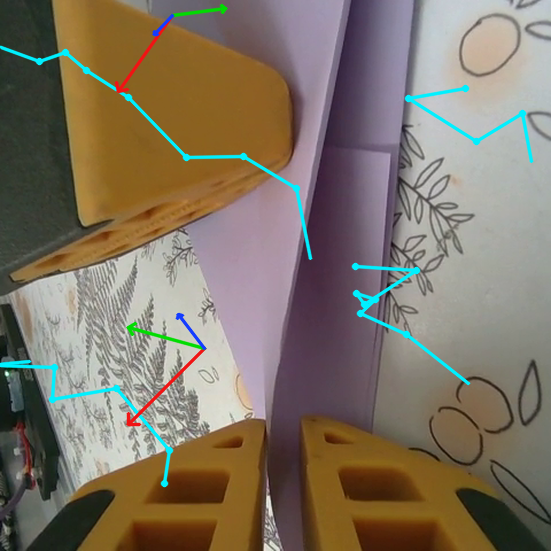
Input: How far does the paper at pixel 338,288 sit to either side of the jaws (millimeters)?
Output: Right by 10 mm
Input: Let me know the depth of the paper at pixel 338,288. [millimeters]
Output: 87 mm
